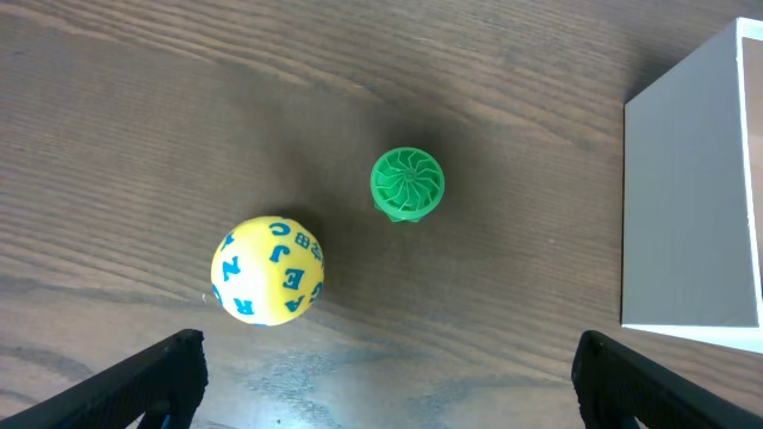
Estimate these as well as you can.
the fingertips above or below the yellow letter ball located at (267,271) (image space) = below
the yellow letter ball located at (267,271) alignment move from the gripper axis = left: 6.2 cm, down: 4.6 cm
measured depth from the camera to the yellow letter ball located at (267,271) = 20.7 cm
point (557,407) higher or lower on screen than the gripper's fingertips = lower
